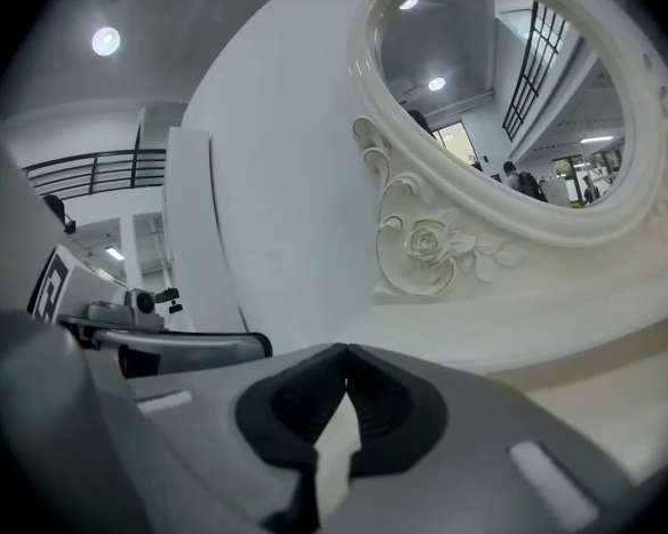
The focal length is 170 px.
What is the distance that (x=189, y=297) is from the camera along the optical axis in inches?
27.21

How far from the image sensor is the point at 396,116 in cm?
19.0

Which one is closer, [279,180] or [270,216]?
[279,180]

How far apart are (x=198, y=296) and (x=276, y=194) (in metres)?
0.650

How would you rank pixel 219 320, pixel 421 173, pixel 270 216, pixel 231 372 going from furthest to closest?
pixel 219 320 > pixel 270 216 > pixel 421 173 > pixel 231 372

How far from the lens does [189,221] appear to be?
0.719 m

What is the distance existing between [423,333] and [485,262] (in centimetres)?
12.9

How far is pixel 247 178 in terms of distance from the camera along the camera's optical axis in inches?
22.45

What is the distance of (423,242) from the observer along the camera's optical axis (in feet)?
0.703

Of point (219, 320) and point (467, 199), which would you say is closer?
point (467, 199)

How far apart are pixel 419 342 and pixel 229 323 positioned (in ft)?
3.037

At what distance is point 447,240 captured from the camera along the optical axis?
0.669 feet

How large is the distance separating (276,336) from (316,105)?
2.555ft

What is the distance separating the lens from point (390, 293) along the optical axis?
280 mm

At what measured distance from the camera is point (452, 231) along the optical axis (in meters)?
0.202

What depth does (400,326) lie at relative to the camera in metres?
0.222

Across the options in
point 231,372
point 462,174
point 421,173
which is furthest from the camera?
point 421,173

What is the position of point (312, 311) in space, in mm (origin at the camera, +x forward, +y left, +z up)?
(480, 60, -126)

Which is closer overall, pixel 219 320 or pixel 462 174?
pixel 462 174

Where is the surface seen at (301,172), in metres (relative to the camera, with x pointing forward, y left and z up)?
(0.398, 0.085, 0.239)

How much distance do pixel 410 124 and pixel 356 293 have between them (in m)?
0.326

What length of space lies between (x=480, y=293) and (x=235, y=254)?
88.1 cm

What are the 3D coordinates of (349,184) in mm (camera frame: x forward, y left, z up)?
(326, -30, 168)
